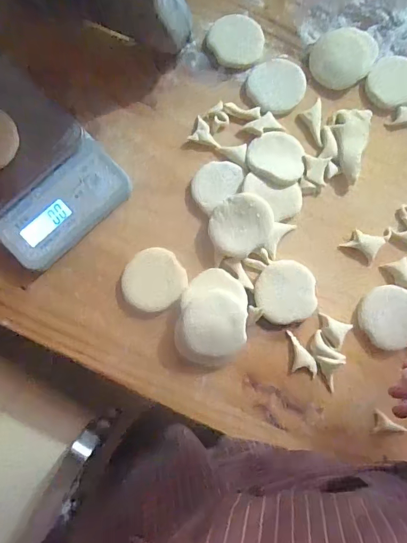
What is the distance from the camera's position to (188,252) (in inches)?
20.34

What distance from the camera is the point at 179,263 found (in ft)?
1.65

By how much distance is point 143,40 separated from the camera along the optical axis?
53.6 centimetres

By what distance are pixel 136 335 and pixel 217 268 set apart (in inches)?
4.86

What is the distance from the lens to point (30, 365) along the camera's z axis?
23.61 inches

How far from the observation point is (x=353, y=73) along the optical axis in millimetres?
540

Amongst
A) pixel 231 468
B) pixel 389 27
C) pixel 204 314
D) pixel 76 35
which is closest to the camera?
pixel 231 468

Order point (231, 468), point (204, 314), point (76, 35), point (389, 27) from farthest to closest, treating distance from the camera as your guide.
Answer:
point (389, 27) → point (76, 35) → point (204, 314) → point (231, 468)

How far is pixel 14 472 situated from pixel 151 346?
0.905 feet

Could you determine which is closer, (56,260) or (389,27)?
(56,260)

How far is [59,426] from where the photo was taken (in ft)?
1.97

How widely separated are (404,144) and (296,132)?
0.14m

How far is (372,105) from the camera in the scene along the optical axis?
545mm

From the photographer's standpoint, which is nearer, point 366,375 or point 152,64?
point 366,375

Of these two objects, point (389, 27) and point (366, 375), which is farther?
point (389, 27)

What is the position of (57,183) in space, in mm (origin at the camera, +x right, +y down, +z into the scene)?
(-171, -102, 493)

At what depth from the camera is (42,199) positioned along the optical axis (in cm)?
49.1

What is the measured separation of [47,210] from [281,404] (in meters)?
0.35

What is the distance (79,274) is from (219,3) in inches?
16.08

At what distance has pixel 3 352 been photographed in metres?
0.59

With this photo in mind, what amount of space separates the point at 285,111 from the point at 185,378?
0.35 metres

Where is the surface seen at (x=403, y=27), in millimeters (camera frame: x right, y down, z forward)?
(268, -327, 567)

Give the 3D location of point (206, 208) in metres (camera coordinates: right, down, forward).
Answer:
(0.004, -0.075, 0.507)
